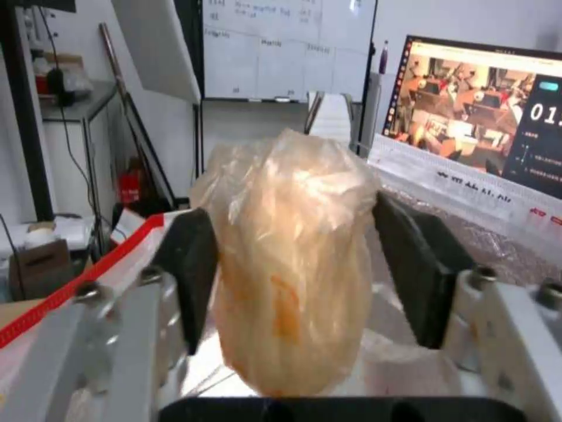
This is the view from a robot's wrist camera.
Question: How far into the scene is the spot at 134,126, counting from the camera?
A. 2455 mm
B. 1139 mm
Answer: A.

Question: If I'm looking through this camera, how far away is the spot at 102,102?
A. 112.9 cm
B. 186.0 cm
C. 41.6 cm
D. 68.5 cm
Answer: B.

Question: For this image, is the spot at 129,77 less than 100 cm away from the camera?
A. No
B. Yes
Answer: A.

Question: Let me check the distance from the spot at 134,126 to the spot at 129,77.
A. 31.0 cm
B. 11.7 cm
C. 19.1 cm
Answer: A.

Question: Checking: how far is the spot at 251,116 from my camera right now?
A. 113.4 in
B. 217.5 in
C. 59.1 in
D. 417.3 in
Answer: A.

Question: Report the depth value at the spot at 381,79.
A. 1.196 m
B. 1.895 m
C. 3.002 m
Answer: C.

